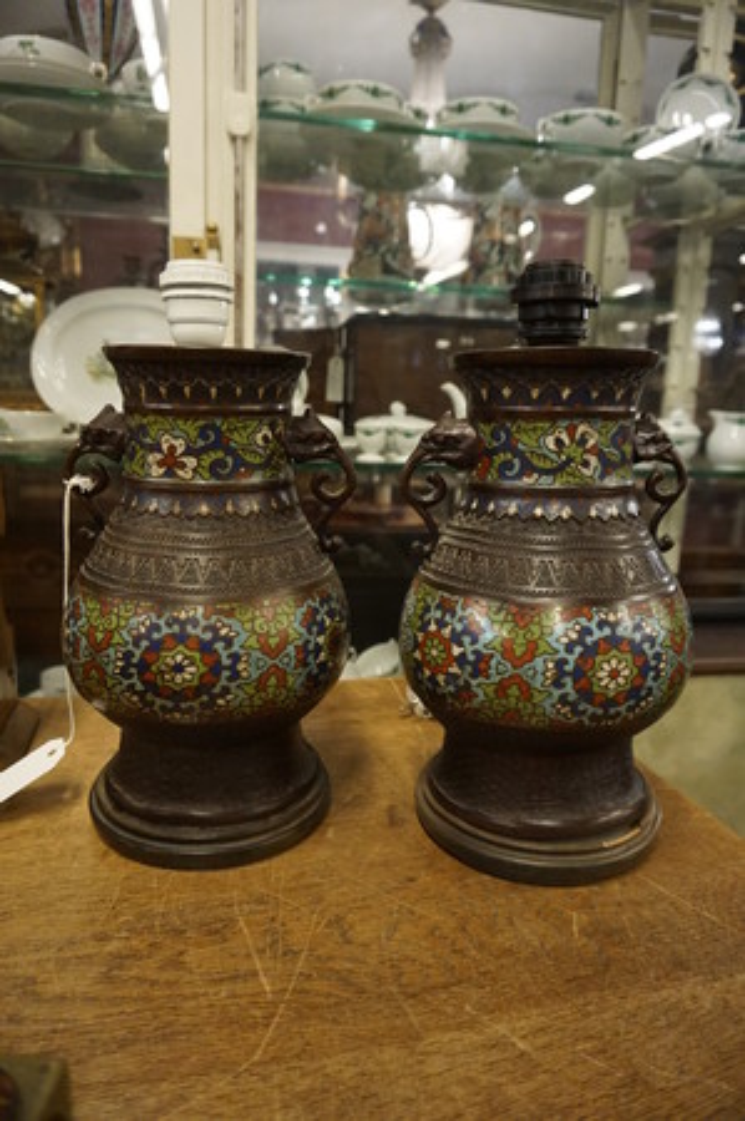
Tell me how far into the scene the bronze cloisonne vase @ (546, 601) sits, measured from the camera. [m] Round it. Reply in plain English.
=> Approximately 0.64 meters.
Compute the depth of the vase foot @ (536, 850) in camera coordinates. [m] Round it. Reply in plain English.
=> Close to 0.67 meters.
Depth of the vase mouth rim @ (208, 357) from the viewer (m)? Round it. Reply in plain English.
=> The vase mouth rim @ (208, 357) sits about 0.63 meters away.
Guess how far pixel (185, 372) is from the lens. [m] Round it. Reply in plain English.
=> It's about 0.64 meters away.
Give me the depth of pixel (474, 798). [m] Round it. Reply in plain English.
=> 0.69 meters, roughly.
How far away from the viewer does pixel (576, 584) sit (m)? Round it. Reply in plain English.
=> That's 0.64 meters.
